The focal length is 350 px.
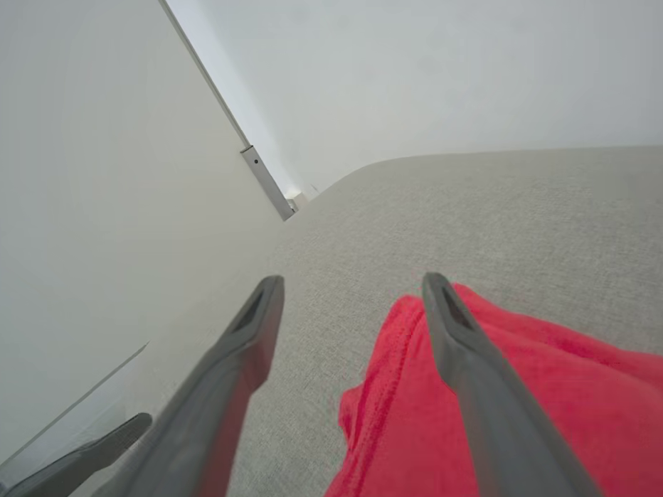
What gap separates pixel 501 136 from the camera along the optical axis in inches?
22.23

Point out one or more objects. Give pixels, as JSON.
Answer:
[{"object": "red cloth", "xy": [550, 406]}]

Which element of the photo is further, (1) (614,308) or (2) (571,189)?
(2) (571,189)

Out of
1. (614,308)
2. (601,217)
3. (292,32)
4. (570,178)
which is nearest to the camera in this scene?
(614,308)

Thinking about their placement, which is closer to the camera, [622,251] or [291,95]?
[622,251]

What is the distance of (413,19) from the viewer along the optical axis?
0.57 meters

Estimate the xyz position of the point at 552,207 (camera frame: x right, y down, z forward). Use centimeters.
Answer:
(17.9, -3.4, 27.0)

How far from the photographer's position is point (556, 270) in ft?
0.69

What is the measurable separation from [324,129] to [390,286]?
67.4cm

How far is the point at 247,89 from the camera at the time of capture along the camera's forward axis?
0.97 metres

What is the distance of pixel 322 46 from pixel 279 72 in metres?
0.17

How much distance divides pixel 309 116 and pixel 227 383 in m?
0.88

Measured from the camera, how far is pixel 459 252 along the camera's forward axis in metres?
0.28

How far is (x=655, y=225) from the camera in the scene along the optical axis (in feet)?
0.66

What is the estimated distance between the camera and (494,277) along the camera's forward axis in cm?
23.4

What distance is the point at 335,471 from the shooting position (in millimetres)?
182

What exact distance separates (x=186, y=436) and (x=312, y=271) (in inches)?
12.95

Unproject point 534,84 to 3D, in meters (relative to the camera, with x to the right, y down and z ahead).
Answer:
(0.289, -0.236, 0.486)
